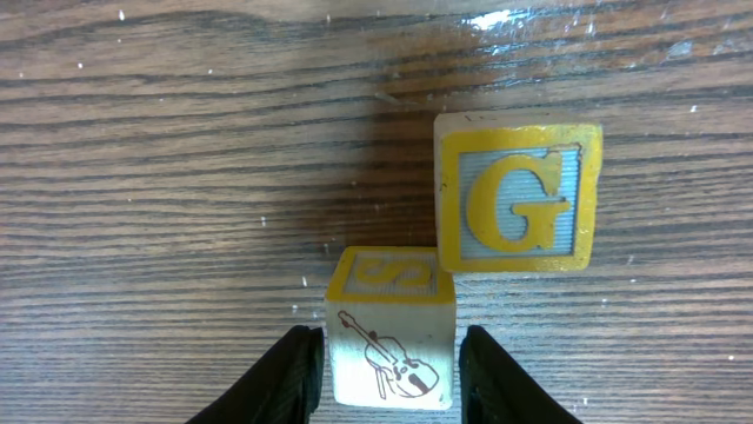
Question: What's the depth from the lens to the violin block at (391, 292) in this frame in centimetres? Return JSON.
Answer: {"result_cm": 9}

